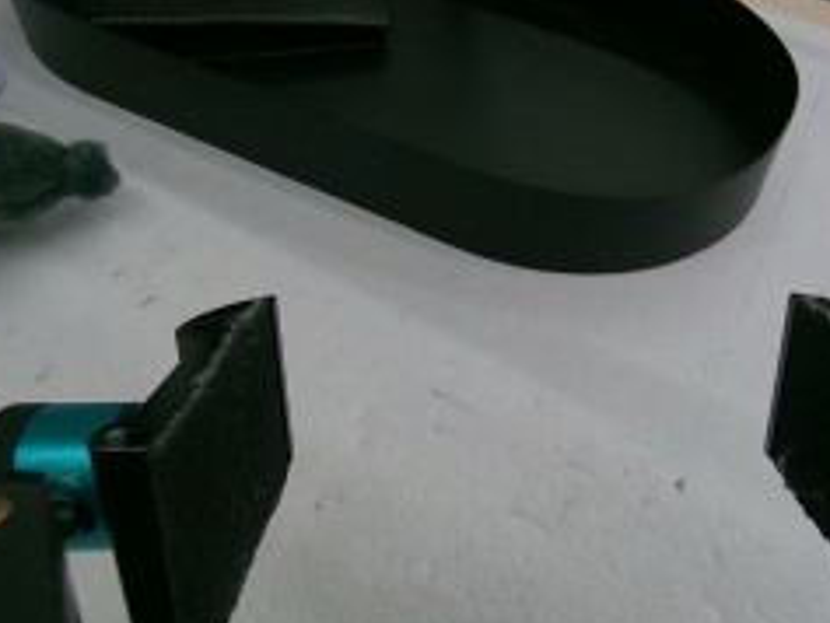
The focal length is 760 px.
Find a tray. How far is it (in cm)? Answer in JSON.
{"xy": [555, 127], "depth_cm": 27.2}
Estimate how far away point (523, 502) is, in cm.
18.0
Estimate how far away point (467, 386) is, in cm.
20.0
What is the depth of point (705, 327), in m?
0.219
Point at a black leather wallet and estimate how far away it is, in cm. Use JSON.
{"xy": [215, 12], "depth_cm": 27.1}
